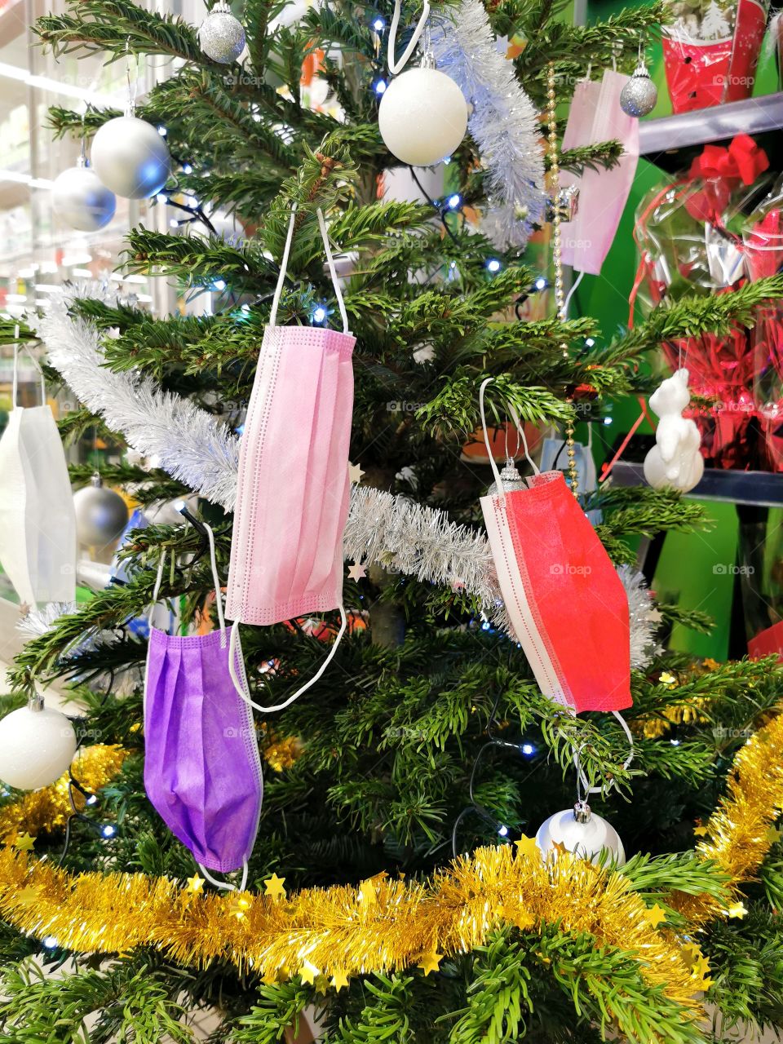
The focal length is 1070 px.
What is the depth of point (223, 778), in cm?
72.3
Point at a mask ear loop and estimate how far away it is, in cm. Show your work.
Position in the image: (332, 271)
Edge pixels: (319, 207), (347, 332)
Size in pixels = sqrt((347 - 319)^2 + (332 - 207)^2) = 128 px
True size: about 7.6 cm
Distance = focal length * true size / size in pixels = 1070 * 7.6 / 128 = 63.5 cm
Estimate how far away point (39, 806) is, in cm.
86.8
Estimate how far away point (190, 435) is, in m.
0.724
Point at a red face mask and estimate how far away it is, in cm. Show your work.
Position in the image: (559, 591)
Edge pixels: (484, 384), (606, 710)
Size in pixels = sqrt((606 - 484)^2 + (710 - 384)^2) = 348 px
True size: about 23.3 cm
Distance = focal length * true size / size in pixels = 1070 * 23.3 / 348 = 71.6 cm
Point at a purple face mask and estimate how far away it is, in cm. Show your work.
Position in the image: (201, 745)
Edge pixels: (163, 555), (223, 886)
Size in pixels = sqrt((223 - 163)^2 + (886 - 555)^2) = 336 px
True size: about 22.8 cm
Distance = focal length * true size / size in pixels = 1070 * 22.8 / 336 = 72.6 cm
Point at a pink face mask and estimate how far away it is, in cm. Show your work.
Position in the image: (293, 474)
Edge pixels: (272, 708), (321, 215)
Size in pixels = sqrt((321 - 272)^2 + (708 - 215)^2) = 495 px
True size: about 29.7 cm
Distance = focal length * true size / size in pixels = 1070 * 29.7 / 495 = 64.2 cm
